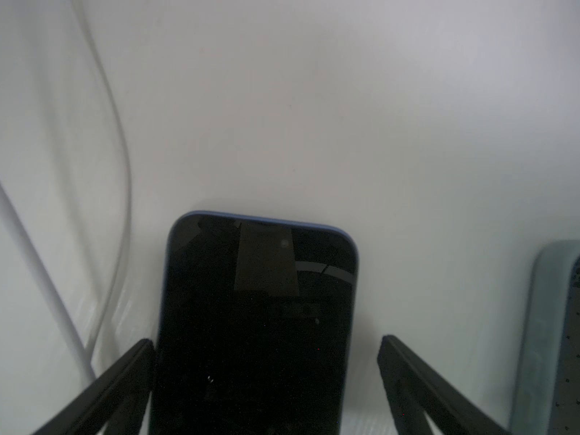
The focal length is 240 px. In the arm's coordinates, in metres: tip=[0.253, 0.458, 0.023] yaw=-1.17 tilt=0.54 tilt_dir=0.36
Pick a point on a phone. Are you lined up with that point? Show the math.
Phone: at (260, 289)
Going straight down, the gripper lands at: (266, 351)
Offset right in the picture ~ -0.003 m
Offset up in the picture ~ 0.024 m
Picture right, in the arm's axes = (cos(yaw), sin(yaw)) = (cos(-1.17), sin(-1.17)) = (0.390, -0.921)
Picture up, in the arm's axes = (-sin(yaw), cos(yaw)) = (0.921, 0.390)
Move = offset right * picture right + offset up * picture up = -0.003 * (0.390, -0.921) + 0.024 * (0.921, 0.390) = (0.021, 0.012) m
Target = tip + move = (0.253, 0.458) + (0.021, 0.012) = (0.274, 0.470) m
Length of the move = sqrt(0.021**2 + 0.012**2) = 0.024 m
Lined up (within 0.02 m)? 0.024 >= 0.02, so no
